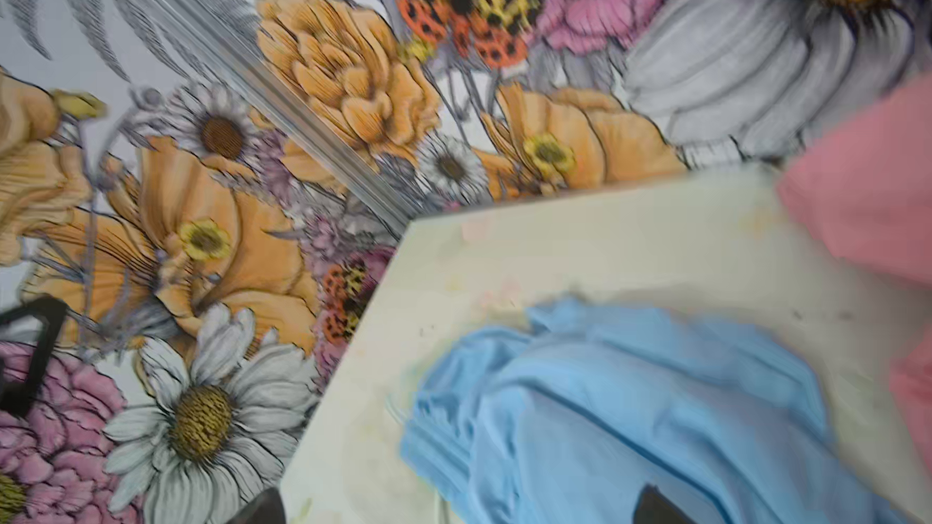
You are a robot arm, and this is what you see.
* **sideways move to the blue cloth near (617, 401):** Right 11.7cm
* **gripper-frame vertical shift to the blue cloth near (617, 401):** Down 8.8cm
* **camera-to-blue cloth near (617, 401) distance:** 25.5cm
